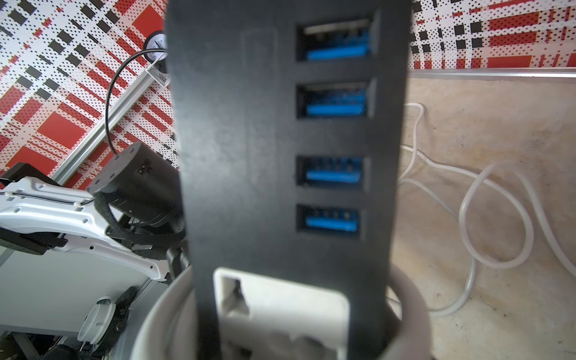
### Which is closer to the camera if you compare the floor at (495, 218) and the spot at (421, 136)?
The floor at (495, 218) is closer to the camera.

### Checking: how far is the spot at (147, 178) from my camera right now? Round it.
I'd estimate 7 in.

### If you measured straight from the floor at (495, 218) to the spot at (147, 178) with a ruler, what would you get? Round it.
I'd say 17 in.

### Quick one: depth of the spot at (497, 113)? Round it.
I'd say 14 in.

